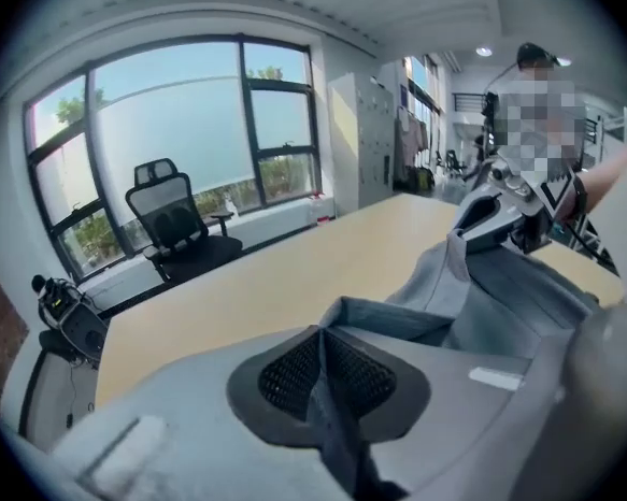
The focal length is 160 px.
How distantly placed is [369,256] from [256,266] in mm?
209

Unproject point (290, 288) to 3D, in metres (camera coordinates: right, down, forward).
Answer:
(-0.034, 0.057, 0.237)

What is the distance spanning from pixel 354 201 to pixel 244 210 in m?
1.354

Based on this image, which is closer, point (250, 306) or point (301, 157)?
point (250, 306)

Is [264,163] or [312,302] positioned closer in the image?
[312,302]

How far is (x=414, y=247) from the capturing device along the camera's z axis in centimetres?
29.5

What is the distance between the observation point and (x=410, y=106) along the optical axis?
8.522 ft

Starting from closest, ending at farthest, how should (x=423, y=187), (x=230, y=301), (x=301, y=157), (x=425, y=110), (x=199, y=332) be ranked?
(x=199, y=332) < (x=230, y=301) < (x=301, y=157) < (x=423, y=187) < (x=425, y=110)

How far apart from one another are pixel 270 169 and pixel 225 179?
0.556 meters

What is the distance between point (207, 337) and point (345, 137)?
2.067 m

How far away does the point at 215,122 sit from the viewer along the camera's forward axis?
1281 mm

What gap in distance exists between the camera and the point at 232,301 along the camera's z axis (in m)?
0.221

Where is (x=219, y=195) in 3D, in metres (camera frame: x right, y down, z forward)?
(-1.068, -0.625, 1.655)

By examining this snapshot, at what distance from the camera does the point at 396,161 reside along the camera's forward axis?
2.425 metres

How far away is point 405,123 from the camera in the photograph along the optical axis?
216.2 cm

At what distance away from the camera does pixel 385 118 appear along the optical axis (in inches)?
63.80

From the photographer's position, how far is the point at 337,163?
1.873m

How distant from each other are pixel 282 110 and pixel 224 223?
1.585 metres

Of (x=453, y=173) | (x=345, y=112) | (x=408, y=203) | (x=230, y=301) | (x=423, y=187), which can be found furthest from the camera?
(x=453, y=173)

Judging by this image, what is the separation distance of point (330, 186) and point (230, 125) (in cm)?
144.8

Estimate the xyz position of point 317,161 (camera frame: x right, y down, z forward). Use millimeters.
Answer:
(55, -1262, 2125)

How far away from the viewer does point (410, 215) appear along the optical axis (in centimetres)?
44.3

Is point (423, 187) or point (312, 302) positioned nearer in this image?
point (312, 302)
